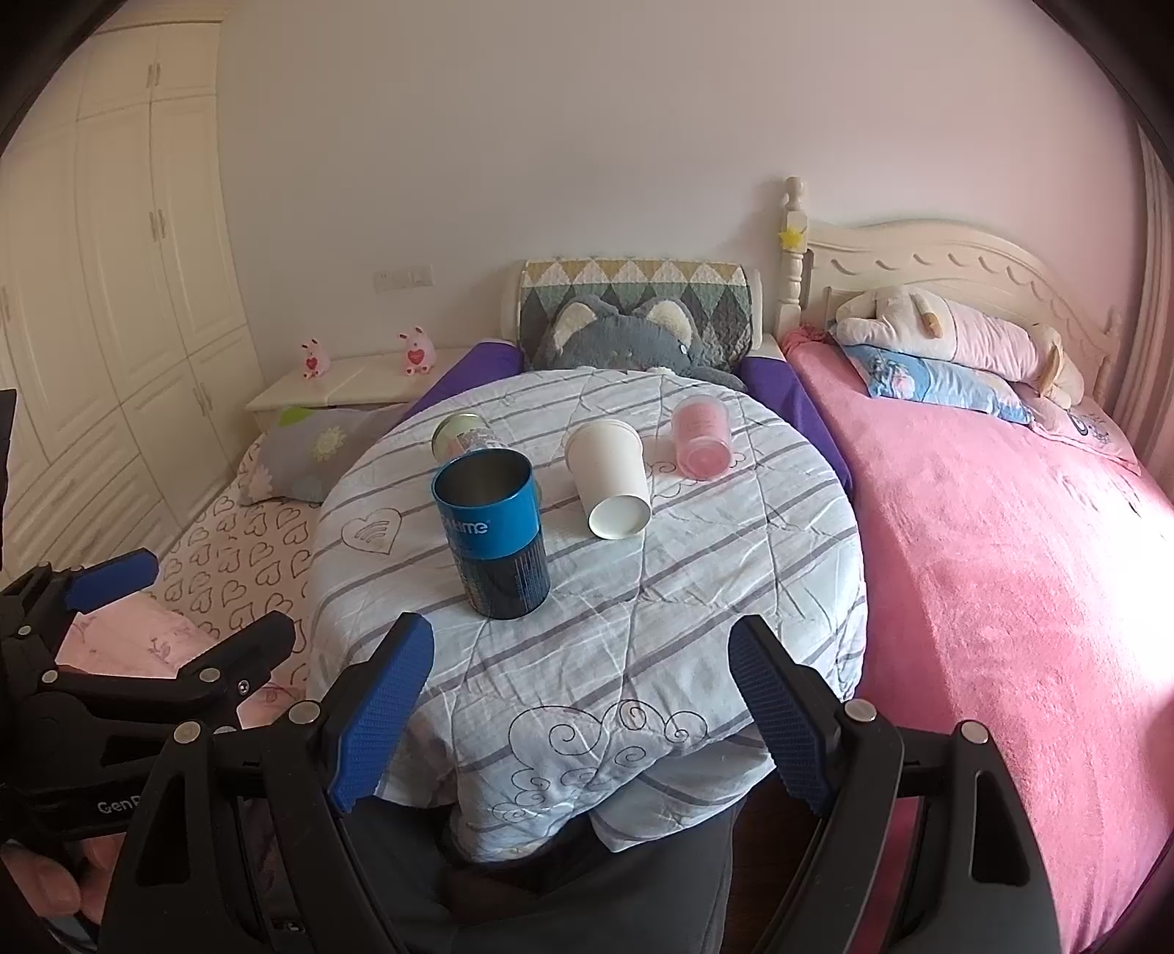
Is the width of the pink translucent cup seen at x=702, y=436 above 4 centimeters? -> Yes
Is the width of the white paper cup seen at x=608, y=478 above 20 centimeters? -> No
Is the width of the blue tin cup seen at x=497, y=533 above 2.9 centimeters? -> Yes
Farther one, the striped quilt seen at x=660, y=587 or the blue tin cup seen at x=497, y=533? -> The striped quilt, I'd say.
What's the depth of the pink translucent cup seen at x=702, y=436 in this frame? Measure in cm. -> 41.7 centimeters or so.
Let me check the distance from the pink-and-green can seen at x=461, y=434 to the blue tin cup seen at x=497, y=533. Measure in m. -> Around 0.176 meters.
